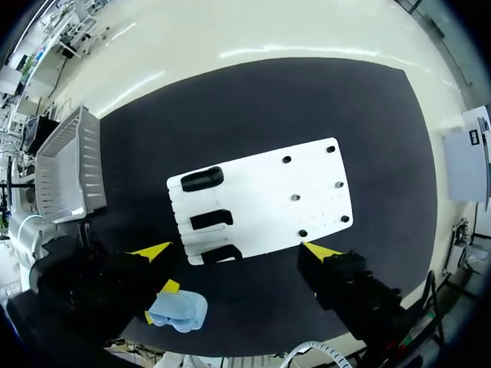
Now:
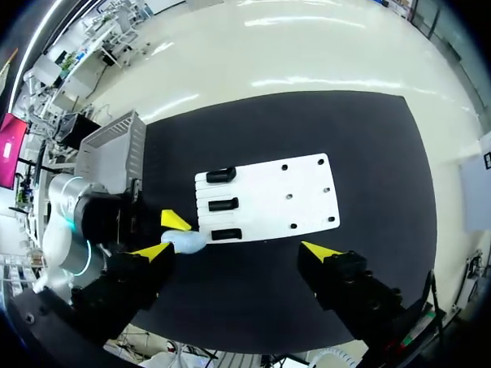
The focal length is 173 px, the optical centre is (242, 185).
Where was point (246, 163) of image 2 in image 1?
[236, 157]
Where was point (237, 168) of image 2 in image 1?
[224, 166]
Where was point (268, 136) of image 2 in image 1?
[260, 116]
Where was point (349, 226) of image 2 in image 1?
[362, 223]
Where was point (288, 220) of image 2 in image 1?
[295, 227]
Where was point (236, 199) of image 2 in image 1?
[226, 211]
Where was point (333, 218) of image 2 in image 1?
[347, 218]
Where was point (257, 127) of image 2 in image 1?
[243, 105]
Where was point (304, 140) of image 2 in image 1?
[307, 121]
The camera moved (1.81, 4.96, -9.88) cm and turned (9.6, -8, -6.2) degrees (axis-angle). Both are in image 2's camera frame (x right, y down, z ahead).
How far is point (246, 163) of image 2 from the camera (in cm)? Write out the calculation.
In image 1: (236, 157)
Lens distortion: small
Without the rotation = (236, 157) rotated by (-9.6, 8, 6.2) degrees = (262, 187)
Disparity in y = 187 - 163 = 24 px
Pixels from centre = 187 - 185 = 2 px
Depth = (focal length * move down - pixels from centre * move ahead) / disparity = (173 * 4.96 - 2 * (-9.88)) / 24 = (858.08 - (-19.76)) / 24 = 877.84 / 24 = 36.6 cm
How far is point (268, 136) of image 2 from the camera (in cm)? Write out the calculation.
In image 1: (260, 116)
Lens distortion: small
Without the rotation = (260, 116) rotated by (-9.6, 8, 6.2) degrees = (289, 150)
Disparity in x = 289 - 268 = 21 px
Pixels from centre = 289 - 242 = 47 px
Depth = (focal length * move right - pixels from centre * move ahead) / disparity = (173 * 1.81 - 47 * (-9.88)) / 21 = (313.13 - (-464.36)) / 21 = 777.49 / 21 = 37.0 cm
